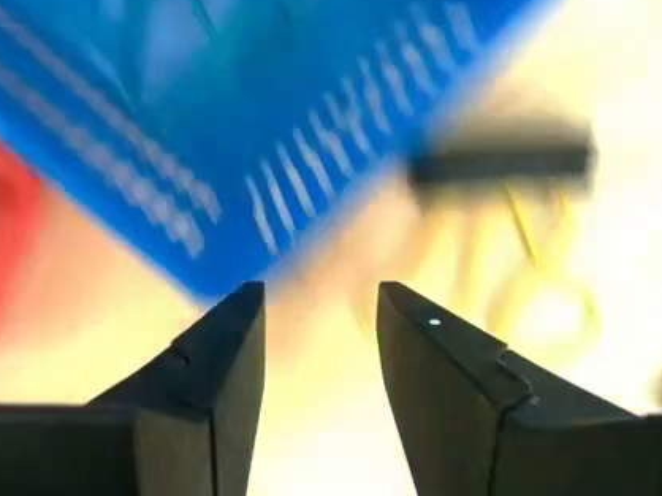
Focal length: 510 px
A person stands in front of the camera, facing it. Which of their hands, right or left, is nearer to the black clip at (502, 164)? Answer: left
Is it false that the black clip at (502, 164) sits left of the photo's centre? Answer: yes
